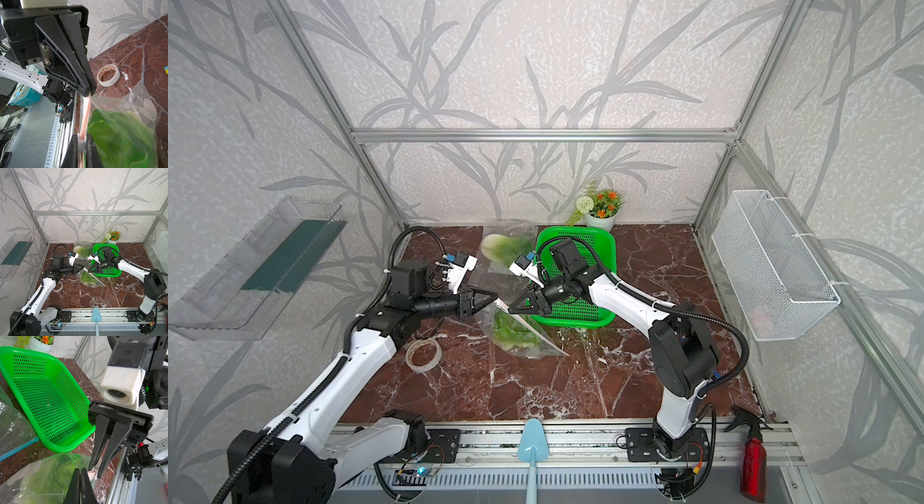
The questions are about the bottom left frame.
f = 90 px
Q: Hey, how wide's the basket at x=42, y=405 in millimeters? Number only.
A: 376
Q: Depth of the basket at x=42, y=405 from the viewer in millimeters? Number only.
A: 386
